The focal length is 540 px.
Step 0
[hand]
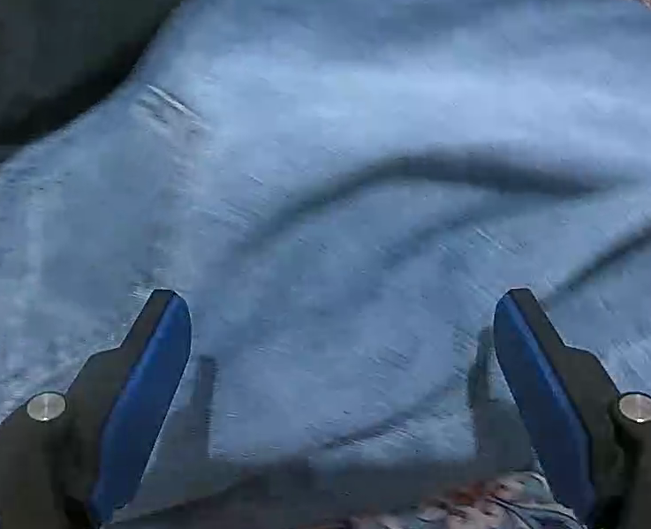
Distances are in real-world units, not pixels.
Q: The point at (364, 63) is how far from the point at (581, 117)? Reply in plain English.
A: The vector from the point at (581, 117) to the point at (364, 63) has a length of 89 millimetres.
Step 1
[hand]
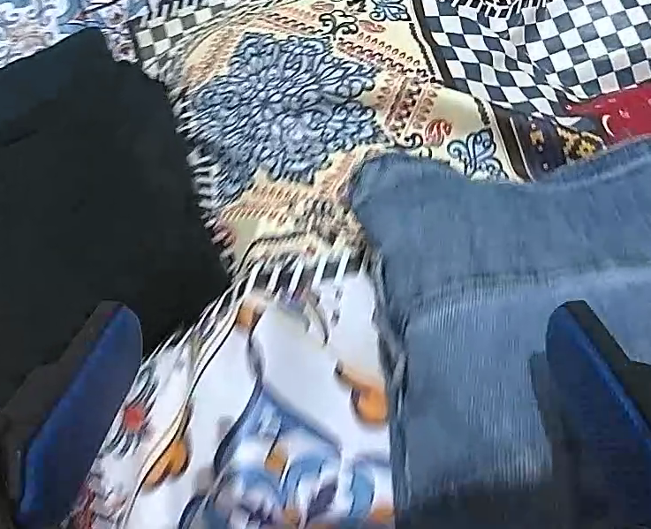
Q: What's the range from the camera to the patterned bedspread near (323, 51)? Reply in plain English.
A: The patterned bedspread near (323, 51) has a depth from the camera of 312 millimetres.
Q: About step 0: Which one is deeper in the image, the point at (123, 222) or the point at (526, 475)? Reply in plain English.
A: Comparing how far the point at (526, 475) and the point at (123, 222) are from the camera, the farther is the point at (123, 222).
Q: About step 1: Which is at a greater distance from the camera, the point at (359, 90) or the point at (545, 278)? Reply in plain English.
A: Between the point at (359, 90) and the point at (545, 278), the object deeper in the scene is the point at (359, 90).
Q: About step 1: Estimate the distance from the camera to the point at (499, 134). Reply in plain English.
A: The scene depth at the point at (499, 134) is 280 millimetres.
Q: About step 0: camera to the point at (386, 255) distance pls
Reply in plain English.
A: The scene depth at the point at (386, 255) is 167 millimetres.
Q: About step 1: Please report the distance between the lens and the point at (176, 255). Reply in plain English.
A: From the look of it, the point at (176, 255) is 232 millimetres from the camera.
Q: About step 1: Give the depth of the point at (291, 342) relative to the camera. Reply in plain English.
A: The depth of the point at (291, 342) is 215 millimetres.
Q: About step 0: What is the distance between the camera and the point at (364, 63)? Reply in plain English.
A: The image puts the point at (364, 63) at a depth of 204 millimetres.
